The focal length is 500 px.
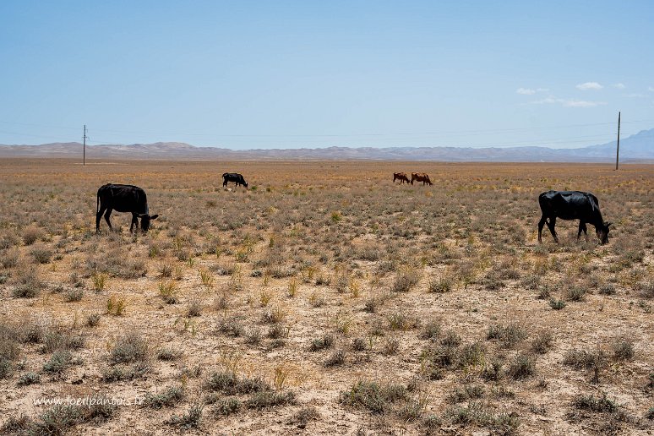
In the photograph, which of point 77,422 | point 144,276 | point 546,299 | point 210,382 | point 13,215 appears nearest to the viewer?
point 77,422

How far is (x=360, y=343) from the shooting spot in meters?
7.22

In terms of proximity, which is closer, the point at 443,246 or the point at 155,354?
the point at 155,354

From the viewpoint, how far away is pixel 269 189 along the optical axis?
38688 millimetres

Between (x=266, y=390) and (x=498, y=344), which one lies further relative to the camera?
(x=498, y=344)

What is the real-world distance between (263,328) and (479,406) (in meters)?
3.76

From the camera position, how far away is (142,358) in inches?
258

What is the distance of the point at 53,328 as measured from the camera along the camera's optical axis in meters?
7.57

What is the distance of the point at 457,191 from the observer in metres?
38.6

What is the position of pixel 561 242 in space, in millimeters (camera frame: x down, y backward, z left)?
(765, -15812, -7444)

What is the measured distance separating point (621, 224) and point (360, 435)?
1904 cm

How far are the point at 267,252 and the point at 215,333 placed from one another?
6.68 m

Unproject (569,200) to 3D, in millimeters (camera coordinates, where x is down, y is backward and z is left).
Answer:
(-537, -15445, -7507)

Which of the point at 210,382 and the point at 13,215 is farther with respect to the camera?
the point at 13,215

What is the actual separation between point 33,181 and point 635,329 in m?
52.9

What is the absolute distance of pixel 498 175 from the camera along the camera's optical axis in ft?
226

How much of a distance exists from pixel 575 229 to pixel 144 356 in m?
17.4

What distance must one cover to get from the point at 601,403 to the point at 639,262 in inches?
364

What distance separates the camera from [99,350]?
22.7 feet

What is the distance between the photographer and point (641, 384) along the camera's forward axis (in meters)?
6.01

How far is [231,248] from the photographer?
1510cm

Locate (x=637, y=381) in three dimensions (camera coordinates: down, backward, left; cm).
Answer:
(200, -610, -380)

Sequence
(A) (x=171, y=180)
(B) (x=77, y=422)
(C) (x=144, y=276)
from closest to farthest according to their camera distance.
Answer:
(B) (x=77, y=422) < (C) (x=144, y=276) < (A) (x=171, y=180)
